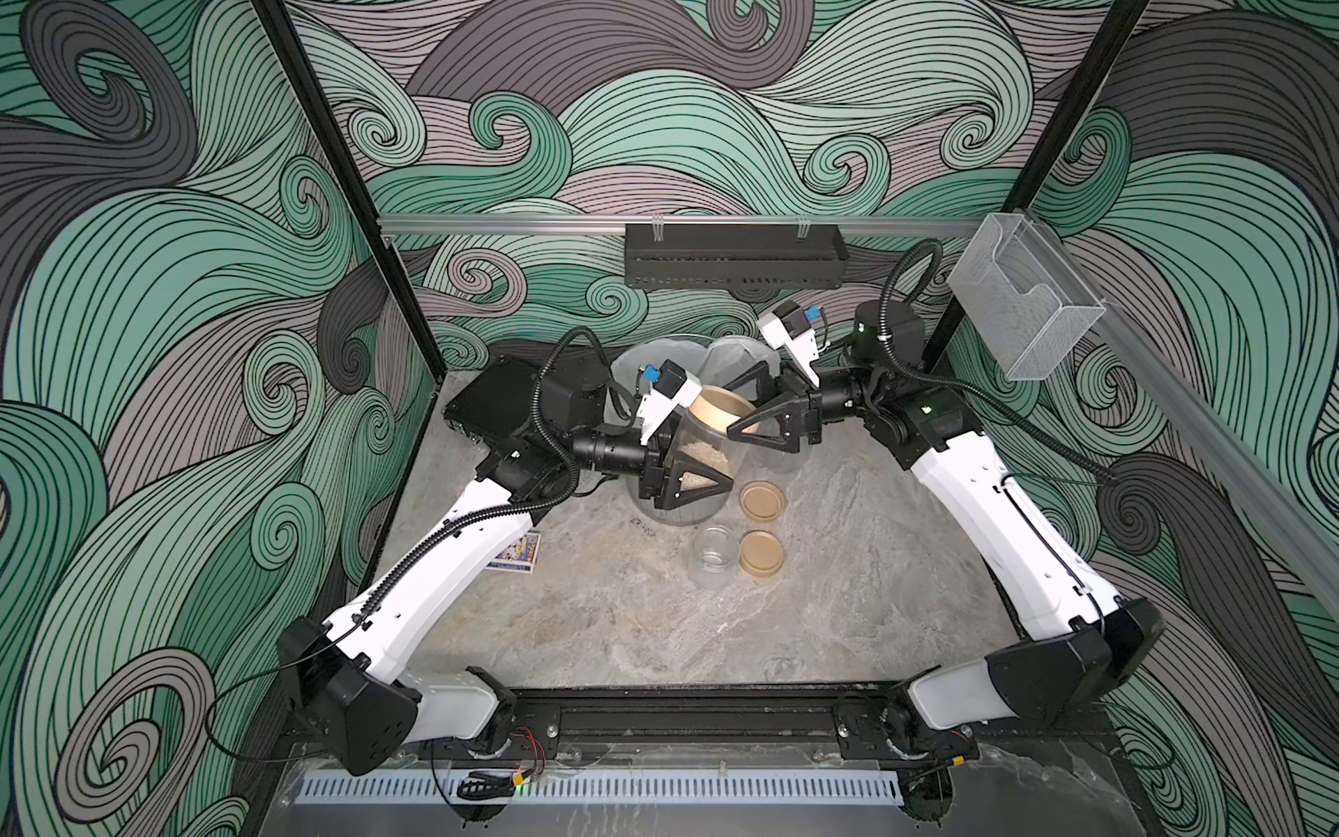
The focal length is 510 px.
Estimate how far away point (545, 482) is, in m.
0.50
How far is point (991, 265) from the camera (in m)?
0.87
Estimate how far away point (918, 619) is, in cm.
86.1
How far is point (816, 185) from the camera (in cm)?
93.1
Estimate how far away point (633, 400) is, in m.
0.54
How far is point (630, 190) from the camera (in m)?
0.95
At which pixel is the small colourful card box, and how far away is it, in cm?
(522, 557), 91.1 cm
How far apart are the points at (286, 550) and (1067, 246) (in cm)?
134.0
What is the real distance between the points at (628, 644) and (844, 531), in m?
0.45
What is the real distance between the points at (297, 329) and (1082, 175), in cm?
127.1
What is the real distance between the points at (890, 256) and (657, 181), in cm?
50.1
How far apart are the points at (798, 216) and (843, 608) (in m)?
0.72
